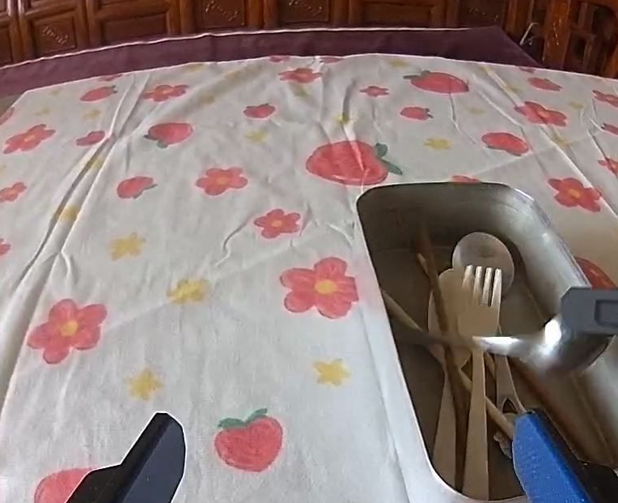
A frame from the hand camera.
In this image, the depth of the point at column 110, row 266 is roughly 34 centimeters.
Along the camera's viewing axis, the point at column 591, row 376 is 24 centimeters out.
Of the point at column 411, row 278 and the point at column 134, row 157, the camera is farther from the point at column 134, row 157.
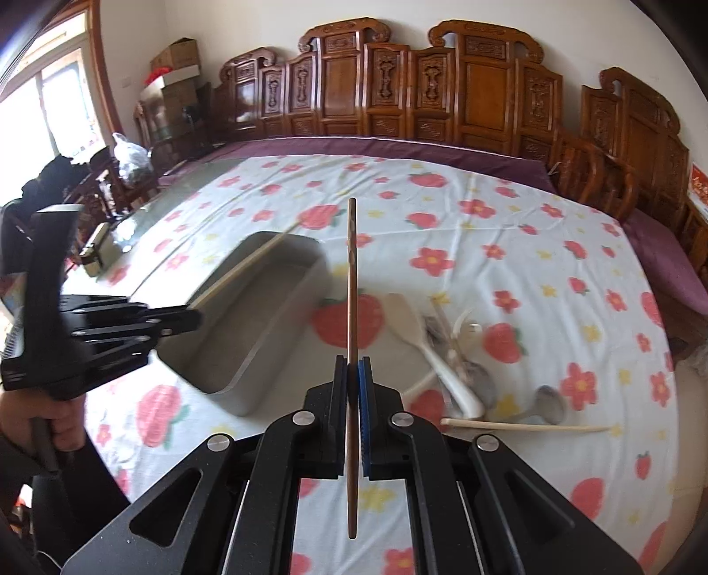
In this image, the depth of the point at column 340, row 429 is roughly 8 centimeters.
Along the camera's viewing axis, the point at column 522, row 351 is 24 centimeters out.
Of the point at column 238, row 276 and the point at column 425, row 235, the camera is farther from the point at column 425, row 235.
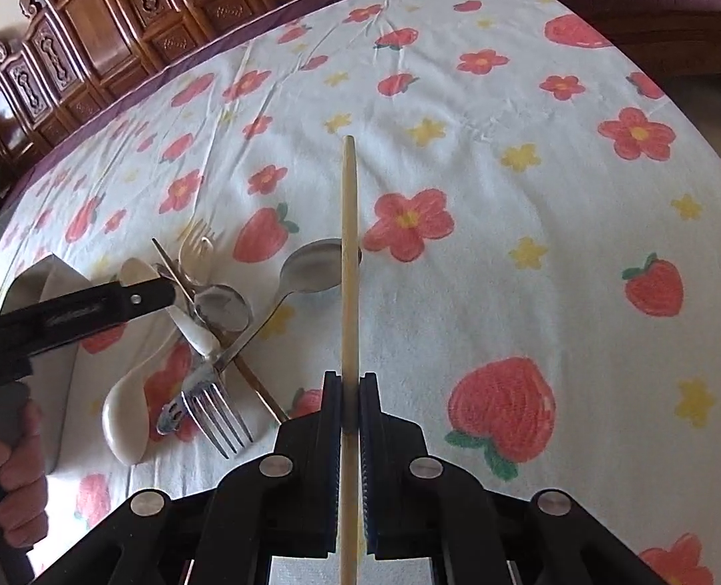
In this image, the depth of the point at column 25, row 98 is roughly 114 centimeters.
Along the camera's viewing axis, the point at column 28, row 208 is 64 centimeters out.
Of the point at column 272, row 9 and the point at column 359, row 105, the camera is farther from the point at column 272, row 9.
